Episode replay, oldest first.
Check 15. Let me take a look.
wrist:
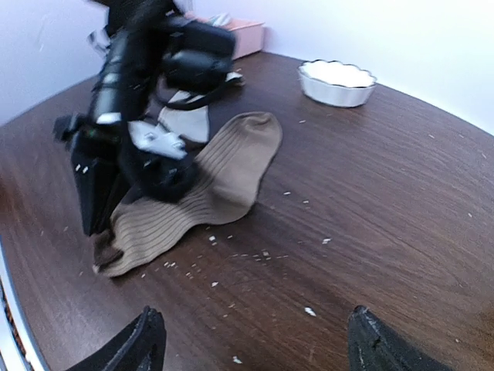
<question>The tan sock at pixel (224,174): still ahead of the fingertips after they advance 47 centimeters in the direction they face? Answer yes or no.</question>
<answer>no</answer>
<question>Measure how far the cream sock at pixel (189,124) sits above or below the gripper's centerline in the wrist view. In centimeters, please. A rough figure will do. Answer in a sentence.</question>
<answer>Shift 2 centimeters up to line up.</answer>
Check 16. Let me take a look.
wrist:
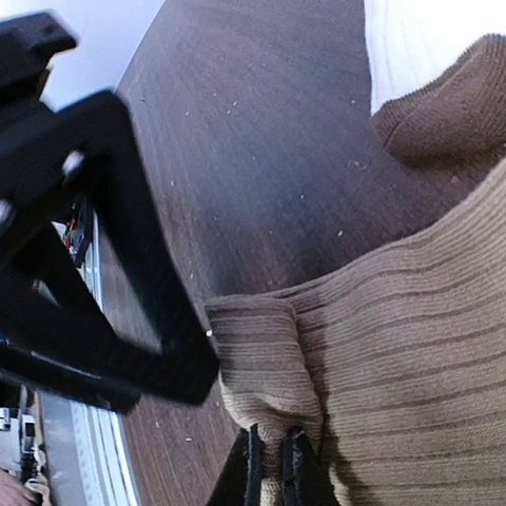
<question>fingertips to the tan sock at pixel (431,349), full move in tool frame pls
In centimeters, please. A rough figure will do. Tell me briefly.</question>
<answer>Roughly 3 centimeters right, 4 centimeters up and 1 centimeter back.</answer>
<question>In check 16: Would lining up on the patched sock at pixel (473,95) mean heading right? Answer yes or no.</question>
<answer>yes</answer>
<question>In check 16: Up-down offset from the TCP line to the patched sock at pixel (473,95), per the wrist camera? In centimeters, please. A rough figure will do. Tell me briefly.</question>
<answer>Approximately 9 centimeters up.</answer>
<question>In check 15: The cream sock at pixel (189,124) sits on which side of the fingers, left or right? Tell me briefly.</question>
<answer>Looks like left.</answer>
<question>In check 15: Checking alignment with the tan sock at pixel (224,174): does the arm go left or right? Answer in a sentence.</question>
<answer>Pretty sure it's left.</answer>
